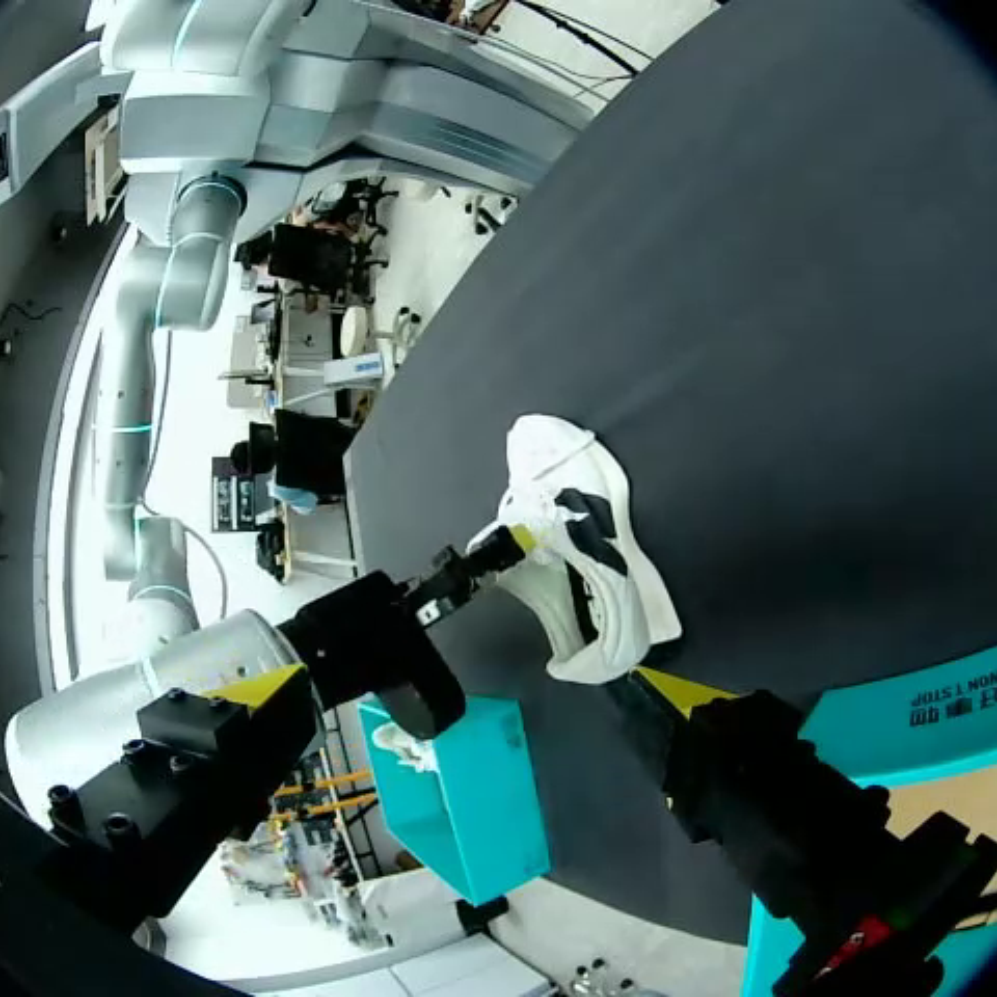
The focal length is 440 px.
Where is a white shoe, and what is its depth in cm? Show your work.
Position in the image: (568, 497)
Edge pixels: (503, 587), (628, 512)
Size in pixels = √((628 − 503)² + (587 − 512)²) = 146 px
Real size ≈ 13.7 cm
Distance from the camera = focal length × real size / size in pixels = 440 × 13.7 / 146 = 41.3 cm
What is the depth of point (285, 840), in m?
2.36
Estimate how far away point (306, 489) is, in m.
2.35
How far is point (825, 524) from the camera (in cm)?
24.2
